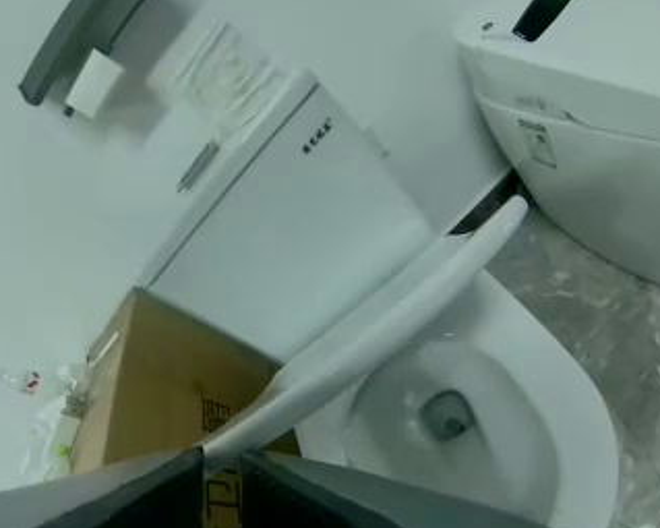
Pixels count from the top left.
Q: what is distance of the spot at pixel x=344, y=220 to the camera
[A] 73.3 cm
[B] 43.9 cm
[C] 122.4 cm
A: B
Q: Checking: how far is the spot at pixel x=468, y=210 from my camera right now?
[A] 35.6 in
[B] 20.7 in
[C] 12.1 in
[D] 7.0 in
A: A
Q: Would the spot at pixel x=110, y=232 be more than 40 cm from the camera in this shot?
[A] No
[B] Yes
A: B
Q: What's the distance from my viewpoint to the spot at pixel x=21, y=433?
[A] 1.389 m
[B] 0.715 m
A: B
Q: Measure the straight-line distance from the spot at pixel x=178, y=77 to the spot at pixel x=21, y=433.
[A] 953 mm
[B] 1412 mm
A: B
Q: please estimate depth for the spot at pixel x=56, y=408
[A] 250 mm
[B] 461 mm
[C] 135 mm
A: B
